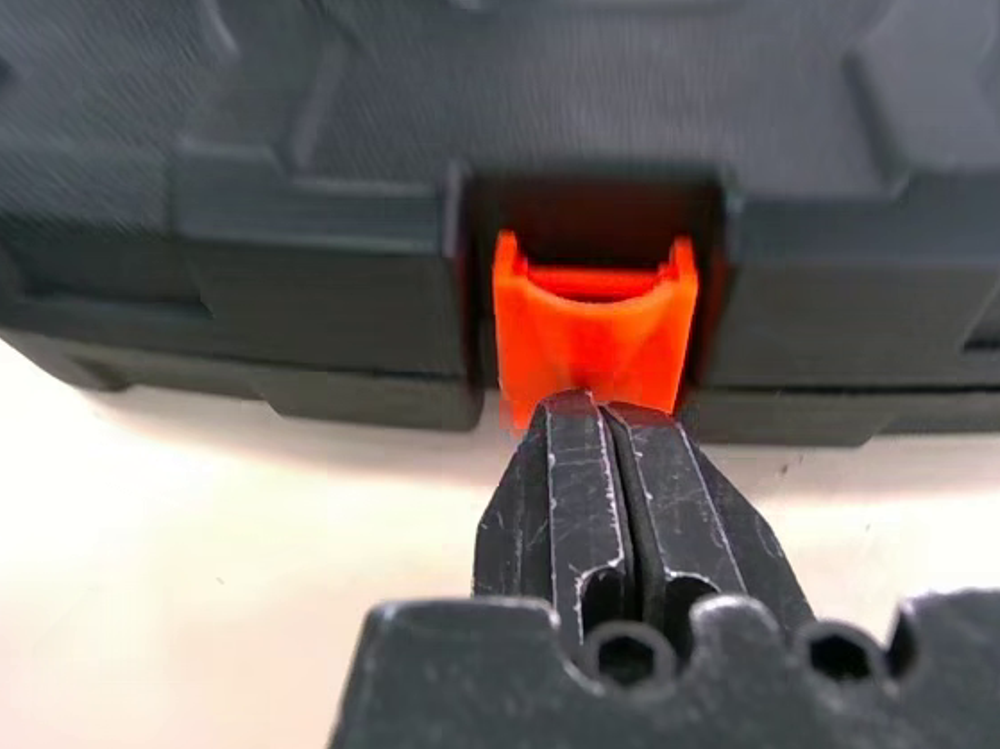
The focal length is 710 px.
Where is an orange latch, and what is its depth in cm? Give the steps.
Pixel: (593, 329)
Opposite edges: (494, 331), (691, 331)
Apparent span = 691 - 494 = 197 px
Actual span ≈ 2.6 cm
Distance = focal length * actual span / apparent span = 710 * 2.6 / 197 = 9.4 cm
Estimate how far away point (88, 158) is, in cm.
9.1
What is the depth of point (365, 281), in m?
0.091
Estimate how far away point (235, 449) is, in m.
0.141
